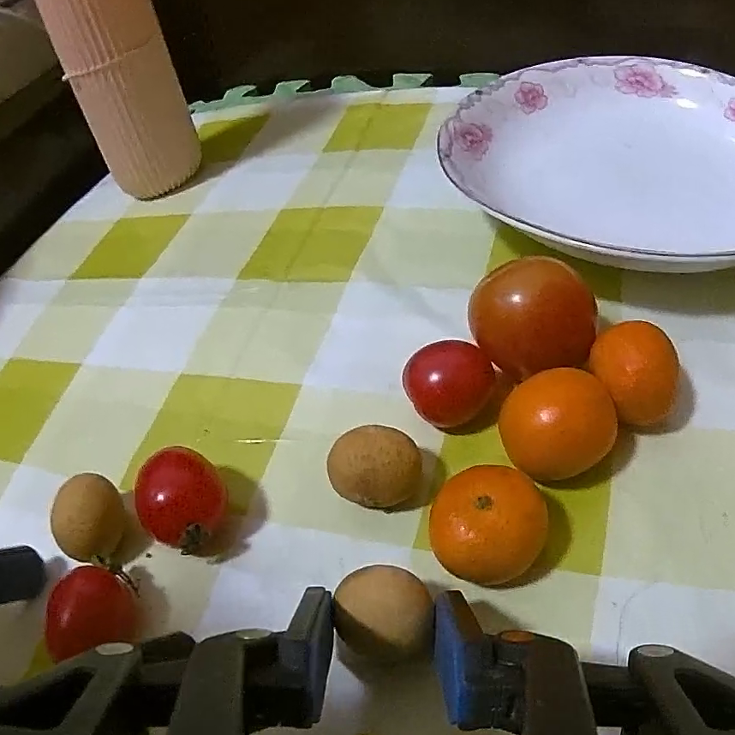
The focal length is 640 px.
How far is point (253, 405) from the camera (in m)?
0.235
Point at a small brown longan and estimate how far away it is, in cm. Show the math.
Location: (380, 612)
Endpoints: (384, 564), (384, 666)
Apparent span = 666 - 564 = 102 px
True span: about 2.3 cm
Distance = focal length * true span / apparent span = 640 * 2.3 / 102 = 14.4 cm
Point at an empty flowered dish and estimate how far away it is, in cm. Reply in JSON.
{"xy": [640, 163], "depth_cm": 26.6}
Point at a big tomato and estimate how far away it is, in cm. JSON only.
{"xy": [533, 317], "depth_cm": 18.6}
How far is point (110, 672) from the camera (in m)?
0.082
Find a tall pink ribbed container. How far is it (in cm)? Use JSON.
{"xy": [109, 47], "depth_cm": 26.3}
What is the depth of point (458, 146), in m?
0.274
